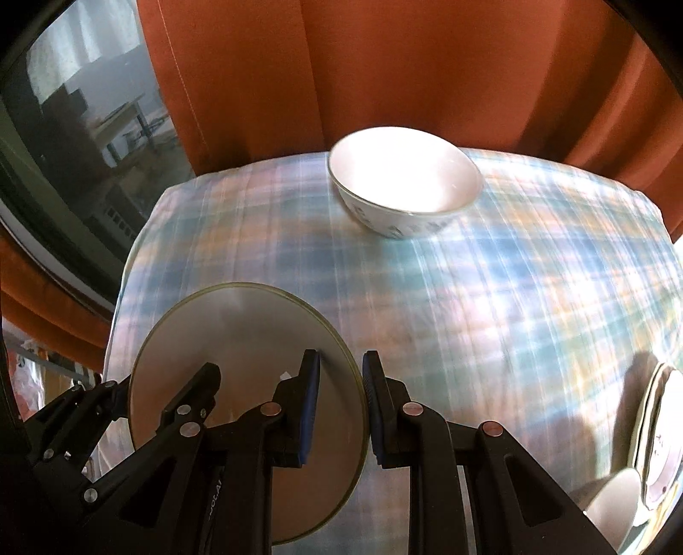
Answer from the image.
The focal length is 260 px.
Q: Is pixel (447,97) farther from the camera than pixel (309,343), or is it the other way around?
A: pixel (447,97)
Q: When you look at this photo, can you tell me which of the two, pixel (398,222) or pixel (250,179), is positioned farther away from the camera that took it?
A: pixel (250,179)
Q: depth of pixel (553,178)
Use cm. Roughly is fine.
A: approx. 28 cm
Q: How much distance separates the camera from pixel (487,341), in cm? Roughly is fine.
A: approx. 18 cm
